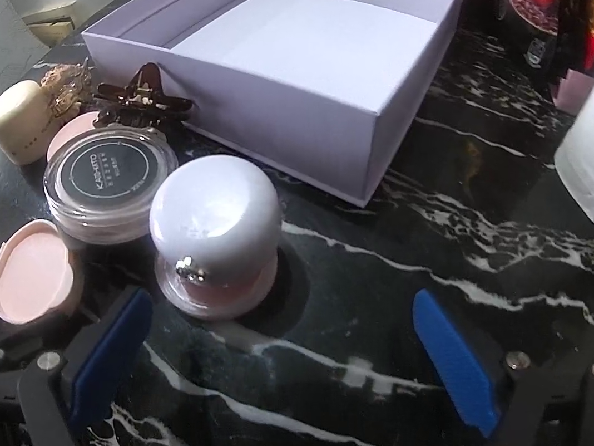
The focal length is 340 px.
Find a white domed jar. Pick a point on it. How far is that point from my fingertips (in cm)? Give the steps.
Where the fingertips would meet: pixel (284, 285), depth ≈ 12.9 cm
White domed jar: pixel (215, 230), depth ≈ 11.1 cm
Ahead = object depth - fingertip depth = 11.1 - 12.9 = -1.8 cm
Right of the fingertips ≈ -2.3 cm
Down from the fingertips ≈ -2.4 cm
Straight-line distance = sqrt(ahead^2 + right^2 + down^2) = sqrt((-1.8)^2 + (-2.3)^2 + (-2.4)^2) = 3.8 cm
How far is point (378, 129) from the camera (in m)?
0.129
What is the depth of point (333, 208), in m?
0.169
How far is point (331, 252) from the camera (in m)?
0.155
